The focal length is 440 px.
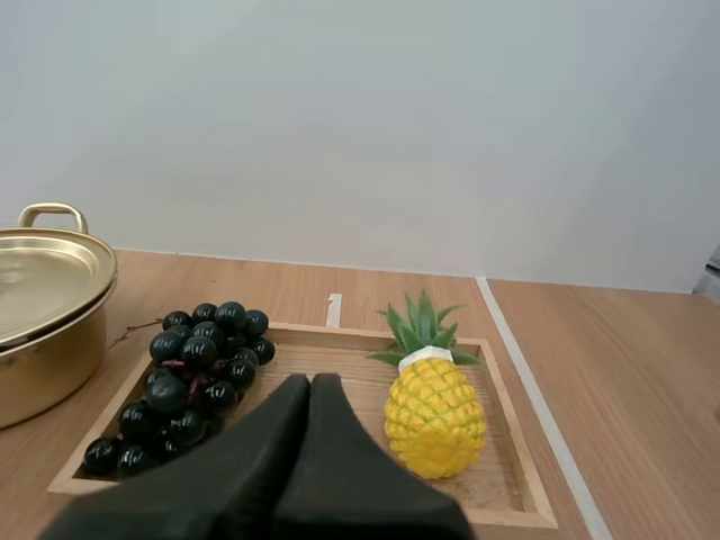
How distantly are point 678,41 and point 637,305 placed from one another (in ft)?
0.869

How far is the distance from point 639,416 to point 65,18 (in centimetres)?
59.1

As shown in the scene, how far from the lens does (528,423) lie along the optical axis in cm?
31.7

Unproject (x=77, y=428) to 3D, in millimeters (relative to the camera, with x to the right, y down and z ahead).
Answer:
(-186, 100, 281)

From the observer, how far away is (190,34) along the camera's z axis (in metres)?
0.394

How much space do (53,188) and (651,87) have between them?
61.7 centimetres

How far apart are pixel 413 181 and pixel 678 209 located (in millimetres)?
291

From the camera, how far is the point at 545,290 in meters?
0.497

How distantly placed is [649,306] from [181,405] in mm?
491

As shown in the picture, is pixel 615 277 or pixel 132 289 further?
pixel 615 277

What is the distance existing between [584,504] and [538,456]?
3.8cm

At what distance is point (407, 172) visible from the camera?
0.453 m

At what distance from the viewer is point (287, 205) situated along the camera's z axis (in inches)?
18.57

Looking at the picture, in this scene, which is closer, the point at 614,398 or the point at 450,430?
the point at 450,430

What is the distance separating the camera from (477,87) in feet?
1.355

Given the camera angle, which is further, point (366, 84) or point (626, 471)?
point (366, 84)

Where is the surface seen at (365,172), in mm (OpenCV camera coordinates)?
(2, -106, 454)

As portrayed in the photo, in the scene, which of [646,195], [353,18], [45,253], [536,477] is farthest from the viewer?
[646,195]

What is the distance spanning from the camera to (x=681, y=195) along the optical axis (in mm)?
461

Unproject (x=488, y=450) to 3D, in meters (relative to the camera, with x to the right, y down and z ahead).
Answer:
(0.082, 0.115, 0.283)

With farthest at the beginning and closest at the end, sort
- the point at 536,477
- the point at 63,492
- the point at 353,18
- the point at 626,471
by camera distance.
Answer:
the point at 353,18
the point at 626,471
the point at 536,477
the point at 63,492

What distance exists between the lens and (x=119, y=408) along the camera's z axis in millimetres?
268

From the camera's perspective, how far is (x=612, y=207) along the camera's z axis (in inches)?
18.44
